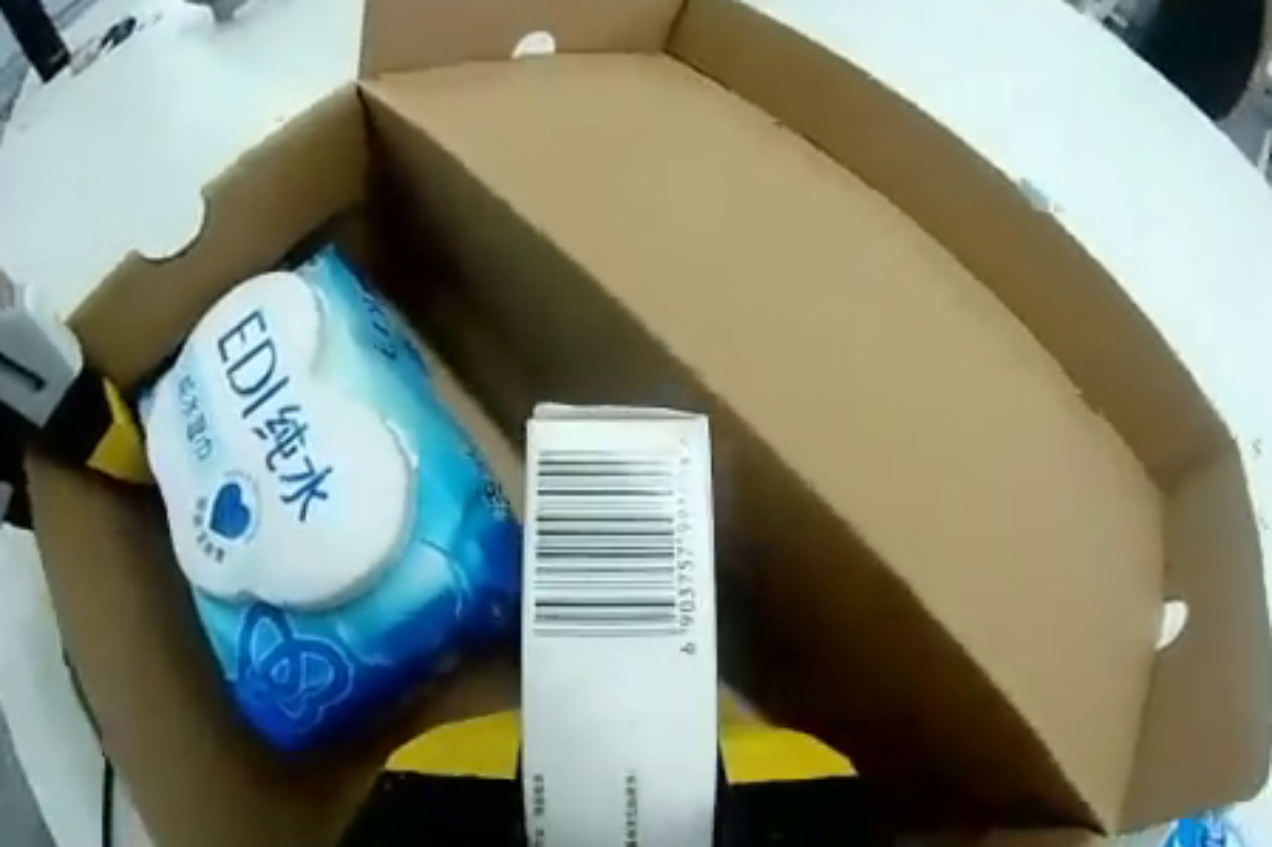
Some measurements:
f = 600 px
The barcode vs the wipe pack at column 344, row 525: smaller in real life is the barcode.
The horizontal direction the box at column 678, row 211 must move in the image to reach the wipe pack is left.
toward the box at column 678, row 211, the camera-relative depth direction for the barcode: farther
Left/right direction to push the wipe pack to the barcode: right.
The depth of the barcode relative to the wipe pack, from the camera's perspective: closer.
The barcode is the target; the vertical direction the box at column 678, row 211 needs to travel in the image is down.
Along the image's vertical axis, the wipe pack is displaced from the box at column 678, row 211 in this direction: down.
